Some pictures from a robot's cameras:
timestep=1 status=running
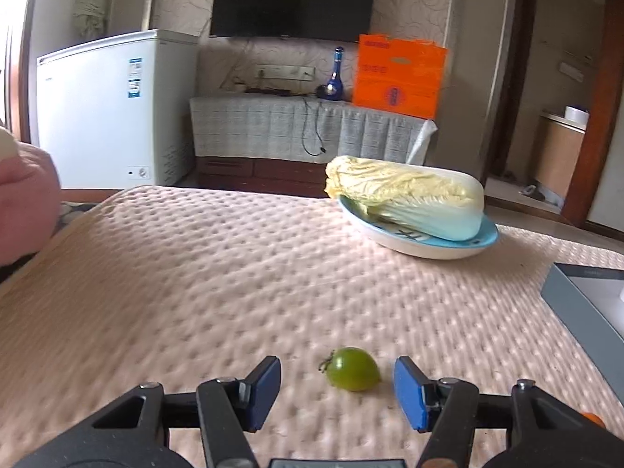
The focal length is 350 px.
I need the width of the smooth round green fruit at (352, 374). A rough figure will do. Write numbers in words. Three centimetres
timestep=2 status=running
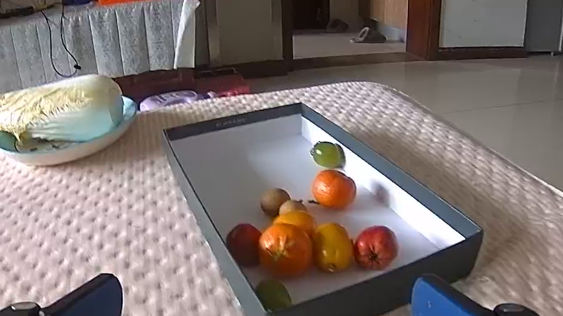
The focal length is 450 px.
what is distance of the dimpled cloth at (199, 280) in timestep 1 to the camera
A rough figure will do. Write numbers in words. Twenty-nine centimetres
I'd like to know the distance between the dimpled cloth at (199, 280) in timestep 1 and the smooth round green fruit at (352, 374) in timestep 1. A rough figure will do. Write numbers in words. Sixteen centimetres
